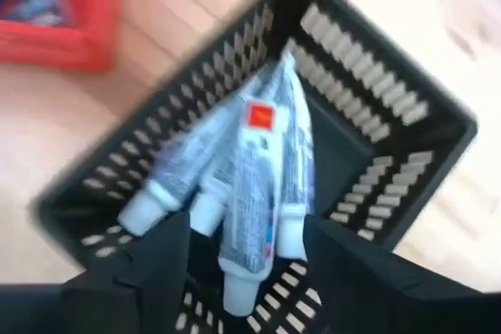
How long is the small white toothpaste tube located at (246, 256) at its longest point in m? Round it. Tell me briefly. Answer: close to 0.10 metres
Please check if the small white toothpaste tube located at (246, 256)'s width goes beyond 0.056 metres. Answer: No.
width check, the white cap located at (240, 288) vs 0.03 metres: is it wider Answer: No.
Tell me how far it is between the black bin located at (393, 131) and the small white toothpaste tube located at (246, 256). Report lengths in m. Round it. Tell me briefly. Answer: About 0.11 metres, straight-line.
